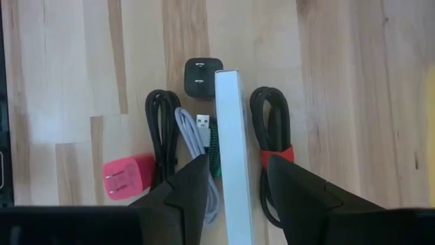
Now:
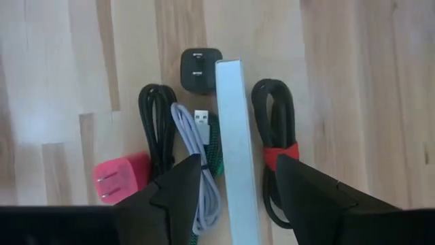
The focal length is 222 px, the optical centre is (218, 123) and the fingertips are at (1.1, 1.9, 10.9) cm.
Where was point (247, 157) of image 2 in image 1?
[242, 159]
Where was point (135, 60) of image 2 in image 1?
[143, 67]
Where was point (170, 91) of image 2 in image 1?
[174, 97]
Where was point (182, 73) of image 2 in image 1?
[186, 81]
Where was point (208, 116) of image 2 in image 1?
[209, 120]
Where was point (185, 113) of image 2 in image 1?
[188, 117]
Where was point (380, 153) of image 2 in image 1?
[373, 158]
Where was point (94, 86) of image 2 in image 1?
[105, 91]
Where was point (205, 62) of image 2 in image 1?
[207, 71]
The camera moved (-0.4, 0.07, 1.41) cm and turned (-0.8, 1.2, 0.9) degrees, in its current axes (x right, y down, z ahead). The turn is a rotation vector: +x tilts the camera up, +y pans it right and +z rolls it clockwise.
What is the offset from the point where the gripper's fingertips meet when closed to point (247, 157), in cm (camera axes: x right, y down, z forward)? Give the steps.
In image 1: (242, 159)
Lens distortion: small
With the camera's turn undone = (242, 159) rotated by (0.8, -1.2, -0.9) degrees = (238, 155)
Shift in x = 238 − 247 = -9 px, too small to triangulate
Depth ≈ 12.0 cm
Right of the camera = (x − centre x) × depth / focal length = (247 − 218) × 12.0 / 222 = 1.6 cm
Down from the camera = (y − centre y) × depth / focal length = (157 − 123) × 12.0 / 222 = 1.8 cm
Offset = (right, down, depth) − fingertips = (1.6, 1.8, 12.0) − (1.1, 1.9, 10.9) = (0.5, -0.1, 1.1) cm
Would the fingertips close on that exact spot? maybe
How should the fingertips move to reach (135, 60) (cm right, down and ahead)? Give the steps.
In image 1: (143, 67)
Lens distortion: small
With the camera's turn undone = (143, 67) rotated by (0.8, -1.2, -0.9) degrees = (137, 64)
Shift in y = 64 − 60 = 4 px, too small to triangulate
Depth ≈ 21.3 cm
Right of the camera ≈ -8.0 cm
Down from the camera ≈ -6.2 cm
Offset = (right, down, depth) − fingertips = (-8.0, -6.2, 21.3) − (1.1, 1.9, 10.9) = (-9.1, -8.1, 10.4) cm
Would the fingertips close on that exact spot? no
